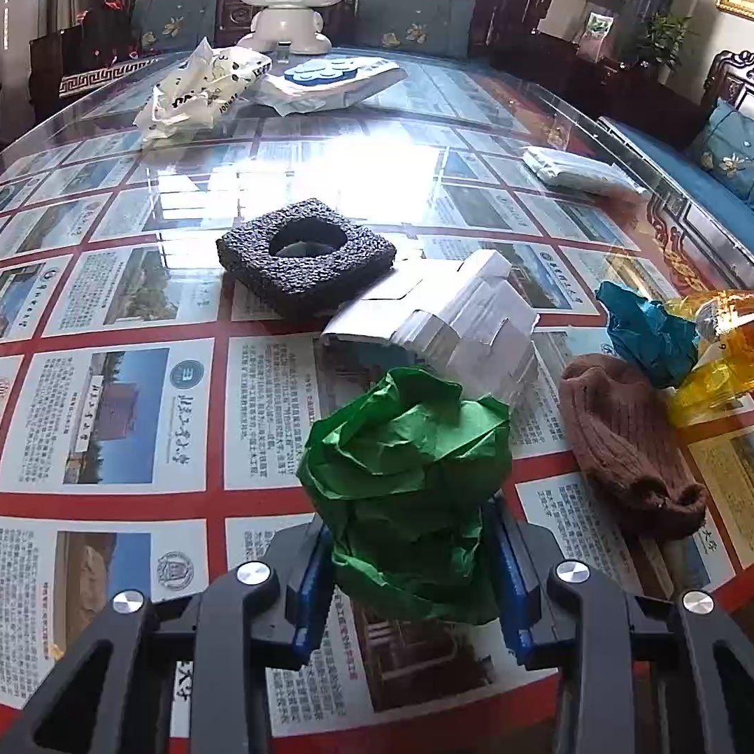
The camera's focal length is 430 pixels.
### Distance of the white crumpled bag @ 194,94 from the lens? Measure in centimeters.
29.6 cm

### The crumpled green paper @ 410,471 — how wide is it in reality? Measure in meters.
0.044 m

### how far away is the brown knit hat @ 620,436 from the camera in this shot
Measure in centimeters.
16.3 cm

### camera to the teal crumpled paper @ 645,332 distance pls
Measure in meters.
0.187 m

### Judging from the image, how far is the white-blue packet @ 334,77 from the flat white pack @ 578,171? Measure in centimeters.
28.5 cm

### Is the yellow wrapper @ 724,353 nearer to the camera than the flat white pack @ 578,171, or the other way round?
the yellow wrapper

